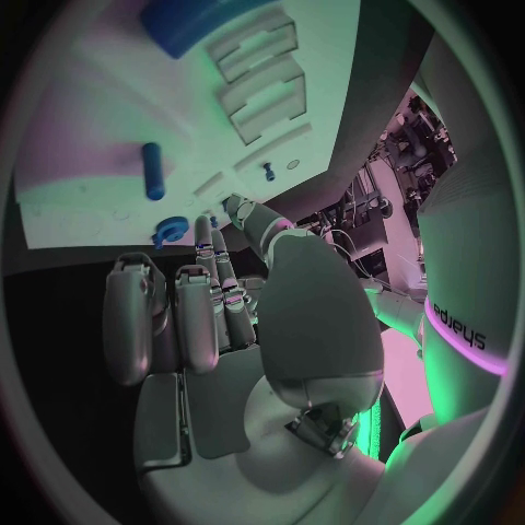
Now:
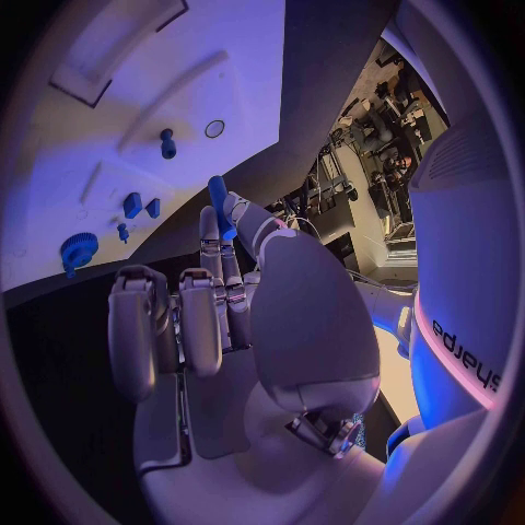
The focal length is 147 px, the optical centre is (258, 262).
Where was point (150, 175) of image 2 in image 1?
[246, 186]
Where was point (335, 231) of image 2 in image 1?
[368, 246]
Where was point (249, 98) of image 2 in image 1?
[316, 147]
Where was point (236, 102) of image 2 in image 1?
[309, 149]
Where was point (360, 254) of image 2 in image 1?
[392, 272]
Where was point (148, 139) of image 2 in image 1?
[256, 165]
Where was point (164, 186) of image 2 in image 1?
[250, 195]
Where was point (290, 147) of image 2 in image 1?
[335, 172]
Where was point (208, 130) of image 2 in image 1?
[289, 165]
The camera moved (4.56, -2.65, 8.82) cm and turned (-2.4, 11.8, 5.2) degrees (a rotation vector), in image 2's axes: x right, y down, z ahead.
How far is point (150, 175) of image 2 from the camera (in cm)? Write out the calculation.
Same point in image 1: (246, 186)
Lens distortion: too large to triangulate
Estimated depth ≈ 12.8 cm
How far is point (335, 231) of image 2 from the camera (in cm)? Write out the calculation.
Same point in image 1: (368, 246)
Lens distortion: too large to triangulate
Estimated depth ≈ 136.5 cm
